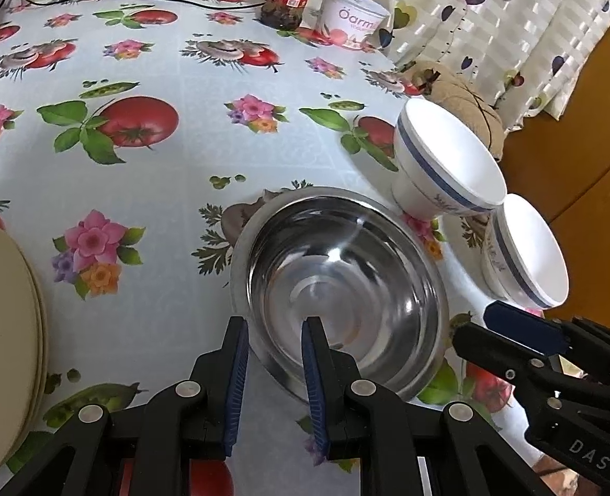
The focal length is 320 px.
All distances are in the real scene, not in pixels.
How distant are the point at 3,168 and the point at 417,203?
0.320 m

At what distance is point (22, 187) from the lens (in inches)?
5.98

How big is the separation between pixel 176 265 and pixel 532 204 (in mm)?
1042

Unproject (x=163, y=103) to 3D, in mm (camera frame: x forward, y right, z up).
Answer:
(235, -118, 123)

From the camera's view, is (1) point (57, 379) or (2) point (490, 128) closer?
(1) point (57, 379)

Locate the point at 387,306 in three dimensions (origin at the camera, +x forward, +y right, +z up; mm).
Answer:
(194, 52, -36)

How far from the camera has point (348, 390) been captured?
0.258 feet

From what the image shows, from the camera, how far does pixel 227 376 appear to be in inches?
3.26

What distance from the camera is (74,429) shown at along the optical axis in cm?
5.3

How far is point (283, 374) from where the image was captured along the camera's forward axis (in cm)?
12.3

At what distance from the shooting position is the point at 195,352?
6.06 inches

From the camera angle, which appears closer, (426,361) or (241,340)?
(241,340)

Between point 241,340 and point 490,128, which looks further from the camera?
point 490,128

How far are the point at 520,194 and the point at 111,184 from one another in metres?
1.075

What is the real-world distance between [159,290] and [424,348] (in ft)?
0.493

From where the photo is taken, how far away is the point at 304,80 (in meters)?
0.330

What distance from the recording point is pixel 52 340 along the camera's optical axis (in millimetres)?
124
